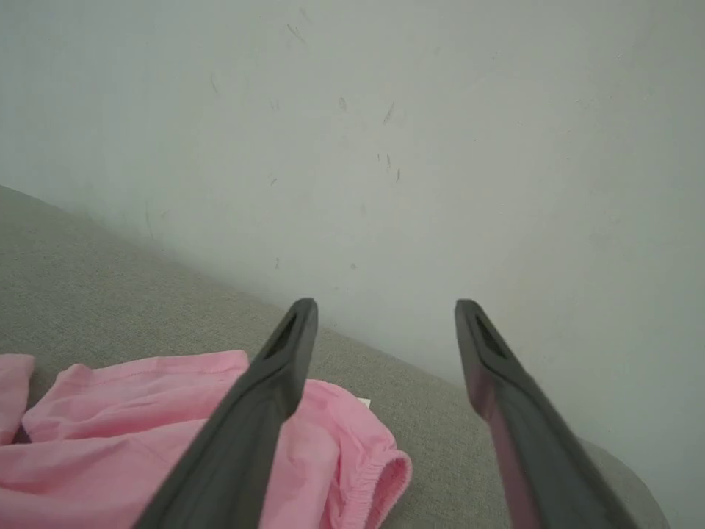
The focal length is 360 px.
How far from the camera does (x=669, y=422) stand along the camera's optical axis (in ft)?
1.461

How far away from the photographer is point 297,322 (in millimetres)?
94

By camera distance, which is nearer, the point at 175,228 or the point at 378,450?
the point at 378,450

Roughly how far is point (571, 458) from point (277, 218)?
1.779 feet

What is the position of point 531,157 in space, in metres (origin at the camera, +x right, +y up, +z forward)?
(0.207, 0.125, 0.400)

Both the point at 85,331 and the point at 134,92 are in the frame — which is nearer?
the point at 85,331

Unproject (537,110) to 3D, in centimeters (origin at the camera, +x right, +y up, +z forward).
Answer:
(20.6, 17.2, 38.1)

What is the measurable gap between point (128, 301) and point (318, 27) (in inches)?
14.98

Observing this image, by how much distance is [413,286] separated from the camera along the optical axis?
0.524 metres

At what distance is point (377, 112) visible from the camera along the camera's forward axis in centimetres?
44.8

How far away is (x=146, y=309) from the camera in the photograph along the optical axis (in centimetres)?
39.4

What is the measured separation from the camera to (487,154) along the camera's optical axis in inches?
16.41

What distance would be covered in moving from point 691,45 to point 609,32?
0.258 feet

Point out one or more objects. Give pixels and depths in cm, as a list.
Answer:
- garment [105, 419]: 23.7 cm

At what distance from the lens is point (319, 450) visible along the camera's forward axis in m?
0.256

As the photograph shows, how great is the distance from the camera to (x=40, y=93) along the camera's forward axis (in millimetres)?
648

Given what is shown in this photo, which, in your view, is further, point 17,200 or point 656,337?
point 17,200

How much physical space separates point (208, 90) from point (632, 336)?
66.4cm
